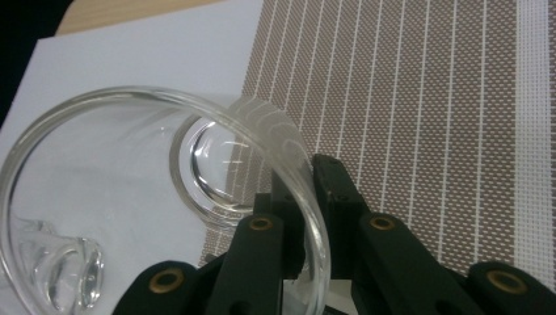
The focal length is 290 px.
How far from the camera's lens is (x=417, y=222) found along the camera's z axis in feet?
0.42

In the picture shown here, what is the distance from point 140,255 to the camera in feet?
0.65

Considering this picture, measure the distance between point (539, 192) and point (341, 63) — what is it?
0.11 m

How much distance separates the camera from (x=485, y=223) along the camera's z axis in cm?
11.6

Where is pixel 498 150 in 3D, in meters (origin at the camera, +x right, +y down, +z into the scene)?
(0.095, -0.003, 0.121)

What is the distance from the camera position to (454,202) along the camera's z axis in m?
0.12

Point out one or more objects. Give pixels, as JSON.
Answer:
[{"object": "glass wall", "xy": [164, 124]}]

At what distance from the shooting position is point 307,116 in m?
0.17

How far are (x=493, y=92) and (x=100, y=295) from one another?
270 mm

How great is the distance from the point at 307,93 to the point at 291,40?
46 mm

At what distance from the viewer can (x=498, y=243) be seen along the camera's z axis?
112mm

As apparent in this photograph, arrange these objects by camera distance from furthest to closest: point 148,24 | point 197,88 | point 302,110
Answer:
1. point 148,24
2. point 197,88
3. point 302,110

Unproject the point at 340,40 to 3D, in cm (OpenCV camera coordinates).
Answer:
(3.9, -7.3, 17.6)

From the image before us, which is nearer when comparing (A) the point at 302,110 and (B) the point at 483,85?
(B) the point at 483,85

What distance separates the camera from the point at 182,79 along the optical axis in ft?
0.78

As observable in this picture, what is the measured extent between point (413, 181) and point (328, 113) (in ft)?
0.20

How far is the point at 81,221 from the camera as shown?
23.5 centimetres

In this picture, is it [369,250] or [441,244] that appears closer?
[369,250]
